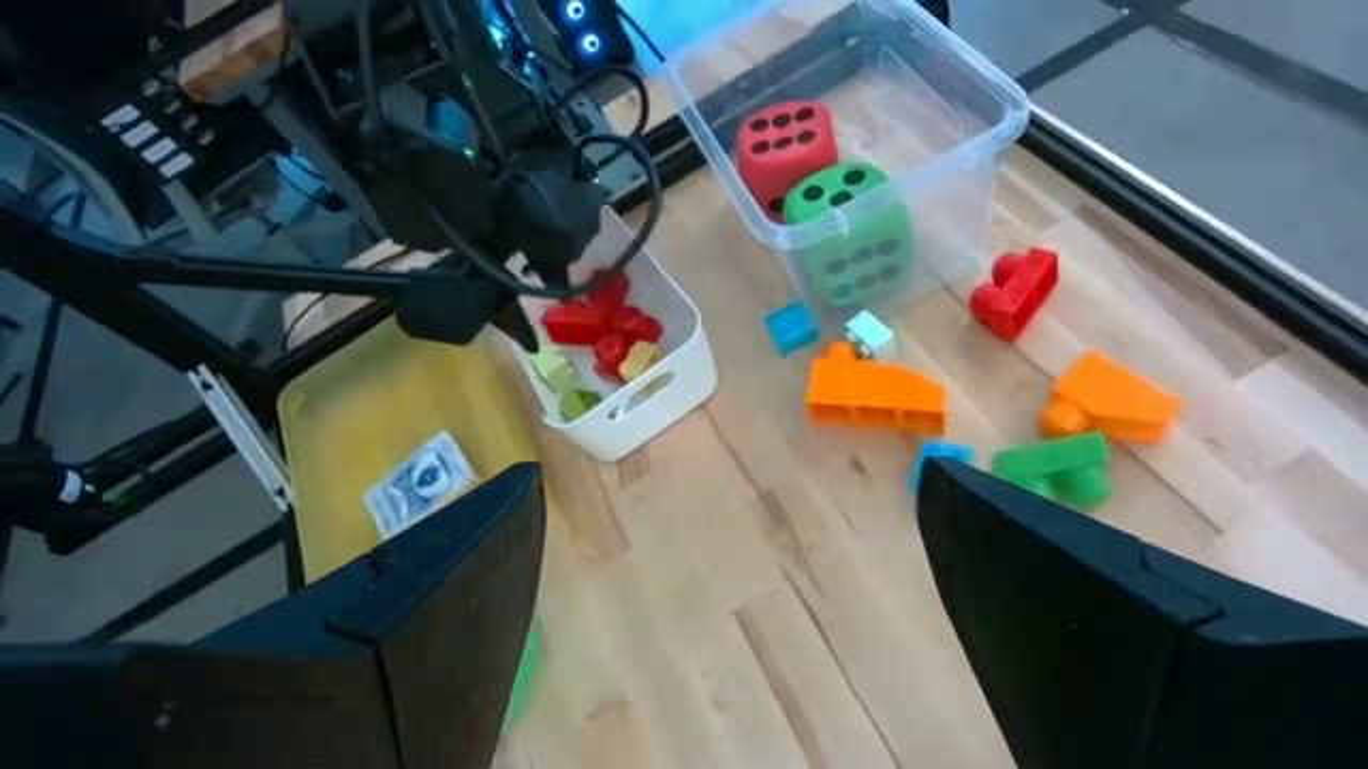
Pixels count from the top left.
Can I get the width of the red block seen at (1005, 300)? 1.7 in.
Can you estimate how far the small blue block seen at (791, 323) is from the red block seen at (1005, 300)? 6.1 in.
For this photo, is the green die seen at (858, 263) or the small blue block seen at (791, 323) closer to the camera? The green die.
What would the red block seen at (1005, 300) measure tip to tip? 2.6 in.
